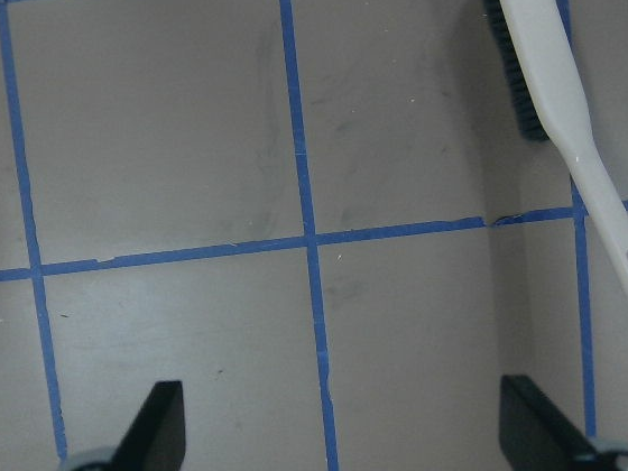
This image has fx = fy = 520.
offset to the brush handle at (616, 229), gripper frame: right 22.2cm, up 1.7cm and forward 22.7cm
